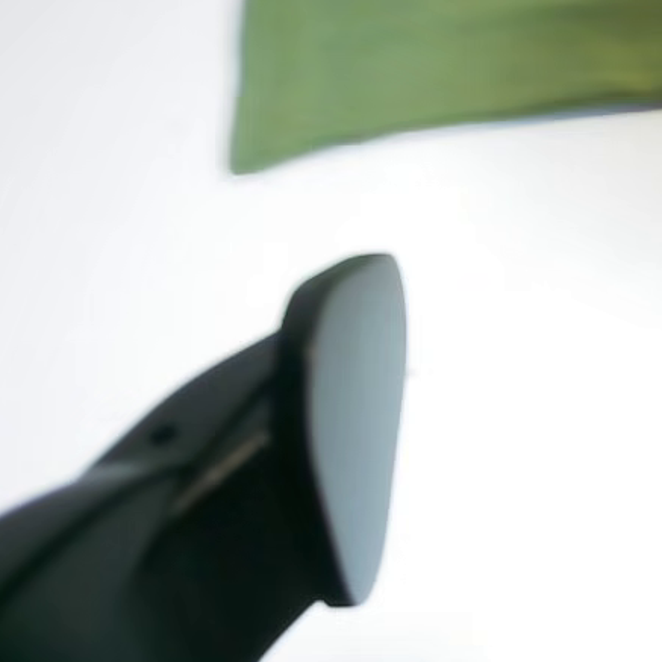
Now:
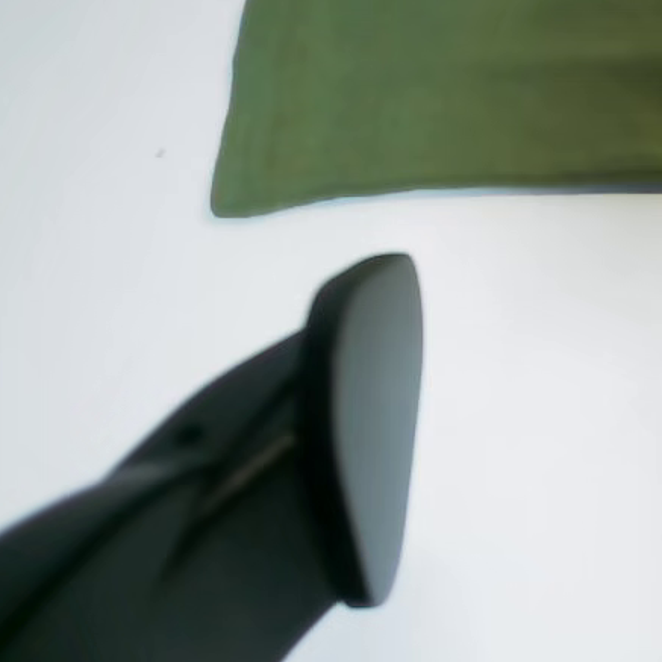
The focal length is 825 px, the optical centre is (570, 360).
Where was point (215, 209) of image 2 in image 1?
[227, 167]
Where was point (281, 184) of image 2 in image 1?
[283, 139]
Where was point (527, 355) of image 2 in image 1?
[512, 265]
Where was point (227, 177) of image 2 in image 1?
[237, 138]
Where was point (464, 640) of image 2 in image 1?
[472, 510]
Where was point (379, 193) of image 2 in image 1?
[371, 139]
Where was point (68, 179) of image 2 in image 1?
[97, 156]
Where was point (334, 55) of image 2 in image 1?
[321, 24]
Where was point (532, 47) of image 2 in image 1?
out of view
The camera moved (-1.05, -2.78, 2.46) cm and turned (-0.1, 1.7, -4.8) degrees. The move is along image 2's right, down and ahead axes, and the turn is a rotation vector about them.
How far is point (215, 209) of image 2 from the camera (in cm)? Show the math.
In image 1: (227, 167)
Lens distortion: small
Corrected for the turn = (227, 167) rotated by (0.1, -1.7, 4.8) degrees = (216, 134)
Parallax in y = 134 - 209 = -75 px
Pixels from centre = 134 - 360 = -226 px
Depth = (focal length * move down - pixels from centre * move ahead) / parallax = (825 * (-2.78) - (-226) * 2.46) / (-75) = (-2293.5 - (-555.96)) / (-75) = -1737.54 / (-75) = 23.2 cm
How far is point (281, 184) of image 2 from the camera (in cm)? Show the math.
In image 1: (283, 139)
Lens distortion: small
Corrected for the turn = (283, 139) rotated by (0.1, -1.7, 4.8) degrees = (275, 111)
Parallax in y = 111 - 184 = -73 px
Pixels from centre = 111 - 360 = -249 px
Depth = (focal length * move down - pixels from centre * move ahead) / parallax = (825 * (-2.78) - (-249) * 2.46) / (-73) = (-2293.5 - (-612.54)) / (-73) = -1680.96 / (-73) = 23.0 cm
